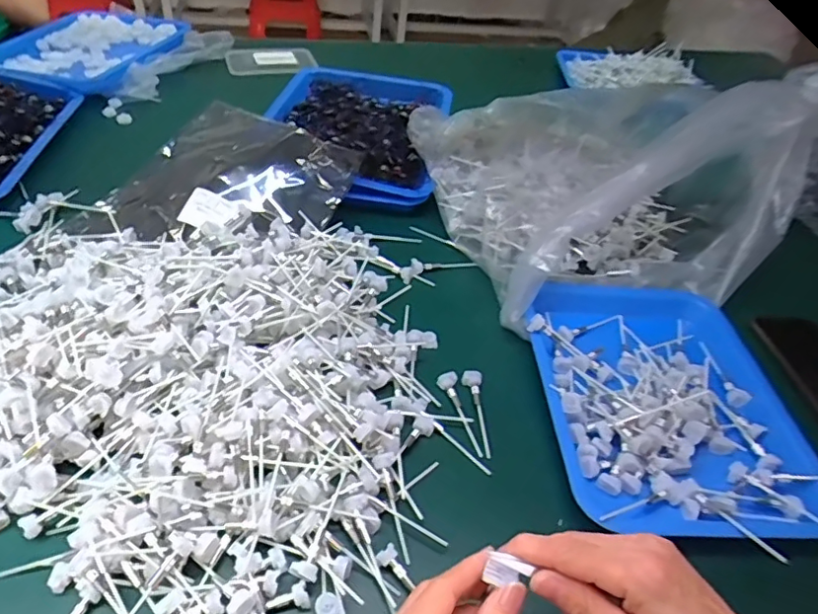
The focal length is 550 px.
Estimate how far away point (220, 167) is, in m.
0.668
